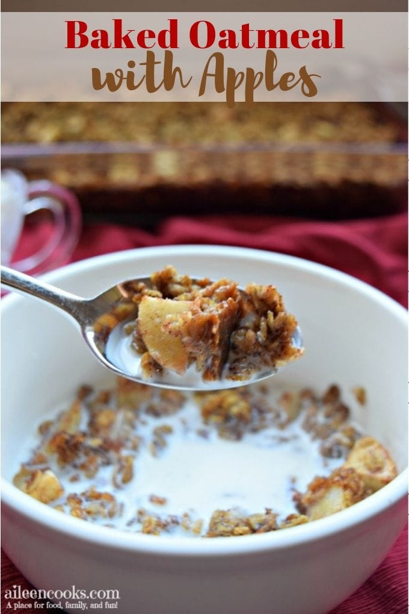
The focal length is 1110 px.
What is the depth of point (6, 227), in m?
0.392
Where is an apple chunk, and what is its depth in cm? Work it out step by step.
Pixel: (161, 334)
Endpoints: (153, 297), (180, 374)
Apparent span = √((180 - 153)² + (374 - 297)²) = 82 px
Real span ≈ 2.0 cm
Depth = focal length · real span / apparent span = 1110 · 2.0 / 82 = 27.1 cm
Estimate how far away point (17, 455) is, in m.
0.300
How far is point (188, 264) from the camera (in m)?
0.318
